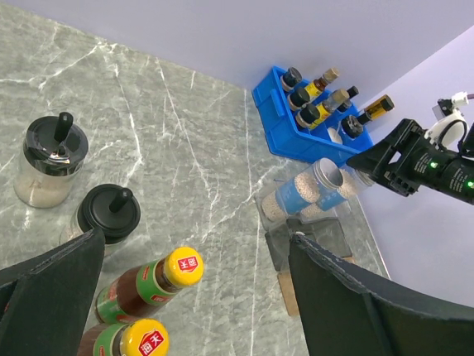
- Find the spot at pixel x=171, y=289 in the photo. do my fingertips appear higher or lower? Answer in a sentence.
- In the photo, the fingertips appear higher than the spot at pixel x=171, y=289.
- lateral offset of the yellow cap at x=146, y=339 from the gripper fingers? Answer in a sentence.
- It comes to 3.7 centimetres left.
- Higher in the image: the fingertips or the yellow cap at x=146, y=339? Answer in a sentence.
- The fingertips are higher in the image.
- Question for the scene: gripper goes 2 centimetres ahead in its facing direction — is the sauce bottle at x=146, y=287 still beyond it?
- Yes
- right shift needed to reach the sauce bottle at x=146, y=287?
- No
